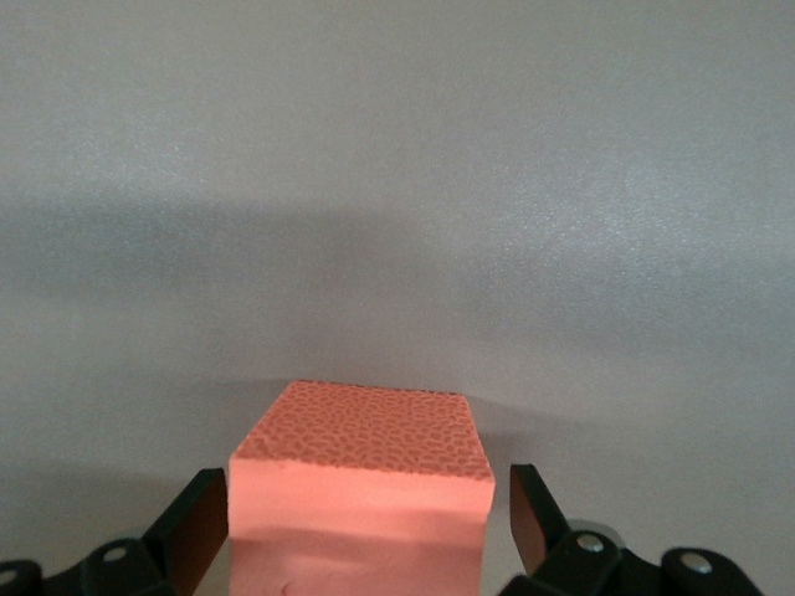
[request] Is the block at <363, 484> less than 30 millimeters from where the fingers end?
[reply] No
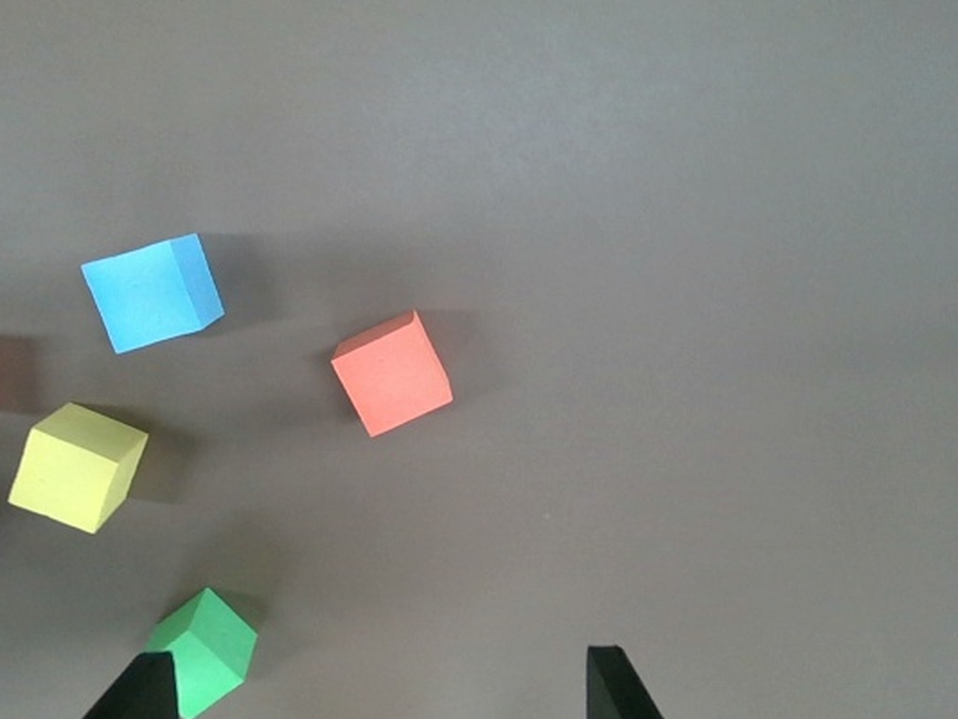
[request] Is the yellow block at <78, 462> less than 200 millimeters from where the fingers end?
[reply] No
